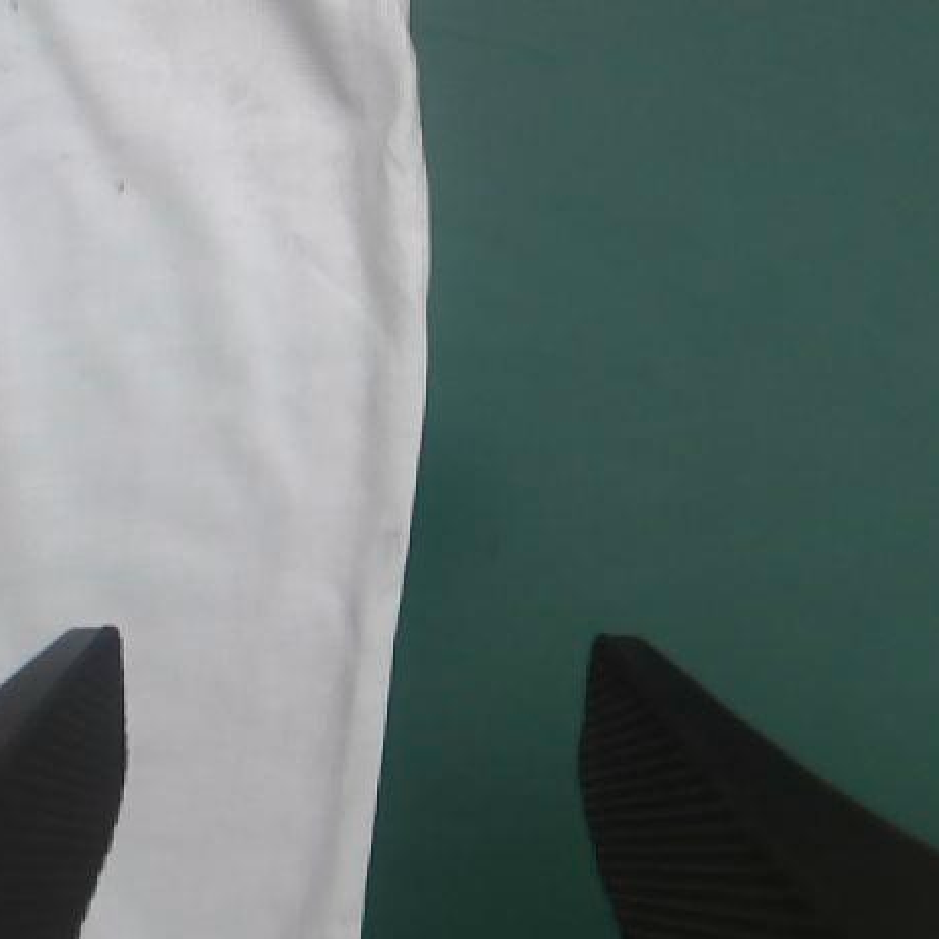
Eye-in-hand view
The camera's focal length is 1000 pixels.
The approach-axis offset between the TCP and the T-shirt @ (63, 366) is 155mm.
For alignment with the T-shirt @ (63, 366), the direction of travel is left.
